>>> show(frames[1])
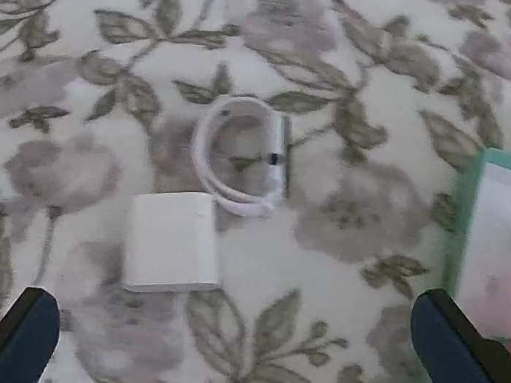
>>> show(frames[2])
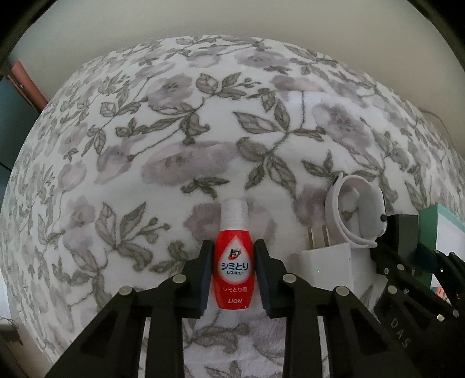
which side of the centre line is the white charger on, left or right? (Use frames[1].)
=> left
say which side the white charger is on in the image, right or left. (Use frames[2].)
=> right
